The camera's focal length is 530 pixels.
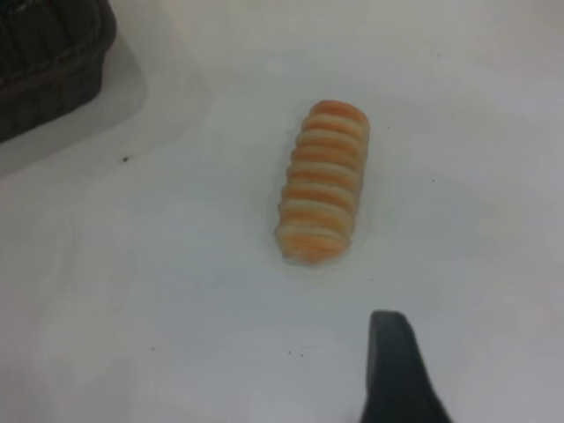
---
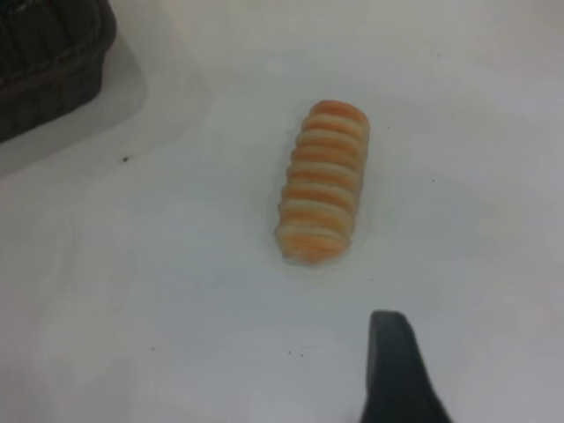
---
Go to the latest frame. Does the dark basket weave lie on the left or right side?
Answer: Left.
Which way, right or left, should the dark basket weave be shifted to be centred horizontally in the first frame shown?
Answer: Right.
